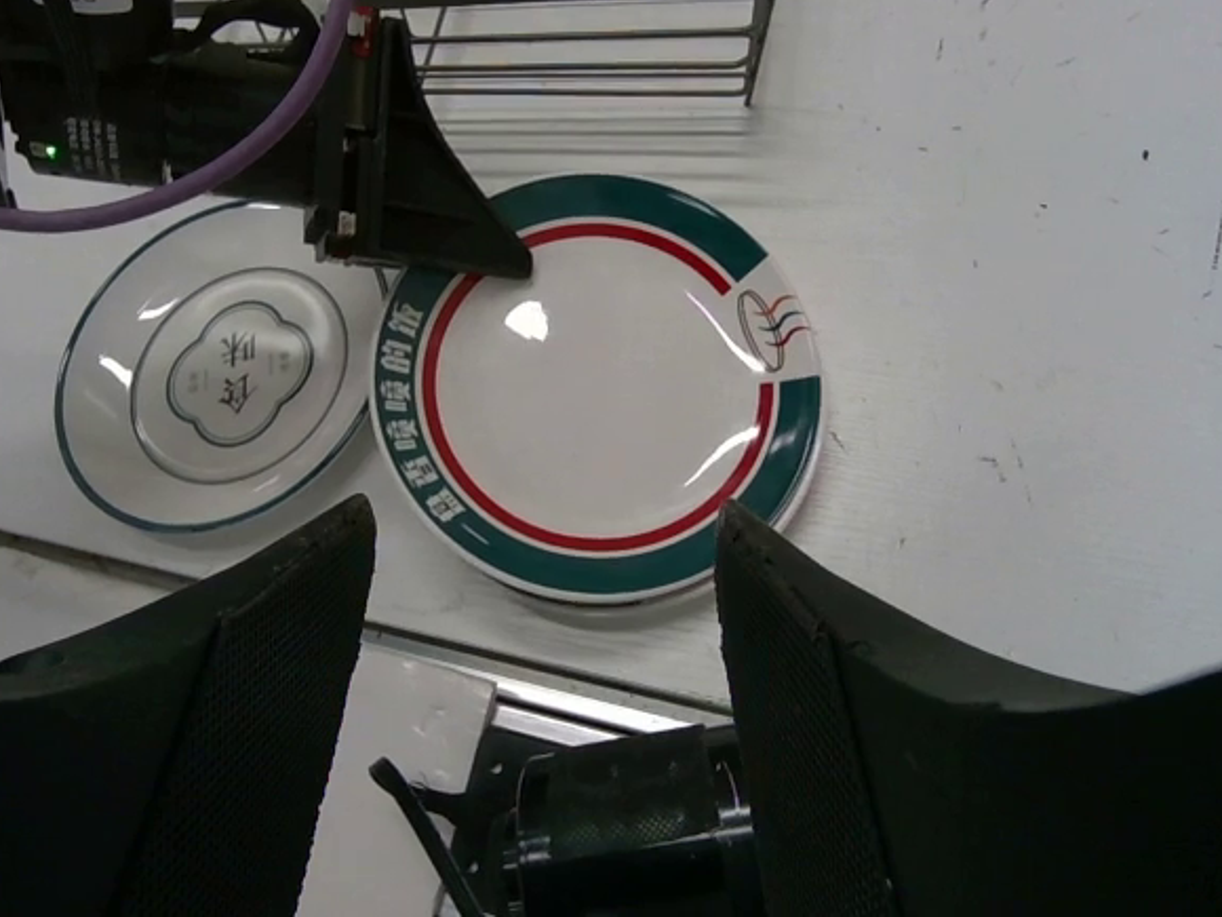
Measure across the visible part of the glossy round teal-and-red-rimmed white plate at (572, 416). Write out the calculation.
Actual span ≈ 20.0 cm
Edges: (423, 515), (775, 264)
Span in the image = √((775 - 423)² + (515 - 264)²) = 432 px
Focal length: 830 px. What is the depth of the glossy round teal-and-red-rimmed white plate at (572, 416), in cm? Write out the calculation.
Depth = focal length · actual span / span in the image = 830 · 20.0 / 432 = 38.4 cm
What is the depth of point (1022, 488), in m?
0.360
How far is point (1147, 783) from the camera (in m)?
0.042
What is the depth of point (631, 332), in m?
0.408
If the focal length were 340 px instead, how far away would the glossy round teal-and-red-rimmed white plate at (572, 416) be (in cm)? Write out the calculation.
Depth = focal length · actual span / span in the image = 340 · 20.0 / 432 = 15.7 cm
